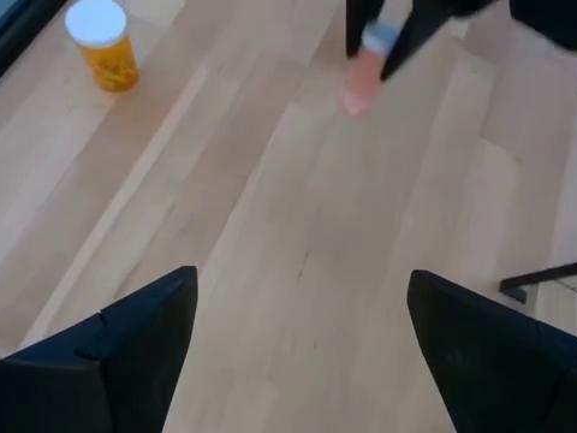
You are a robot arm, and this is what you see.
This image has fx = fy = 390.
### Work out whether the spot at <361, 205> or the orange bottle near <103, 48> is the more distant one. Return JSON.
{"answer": "spot at <361, 205>"}

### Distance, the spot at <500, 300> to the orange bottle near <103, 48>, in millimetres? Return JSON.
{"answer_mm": 395}

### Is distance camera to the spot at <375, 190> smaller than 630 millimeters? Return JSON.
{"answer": true}

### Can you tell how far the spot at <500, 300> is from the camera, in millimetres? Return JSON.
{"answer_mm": 351}

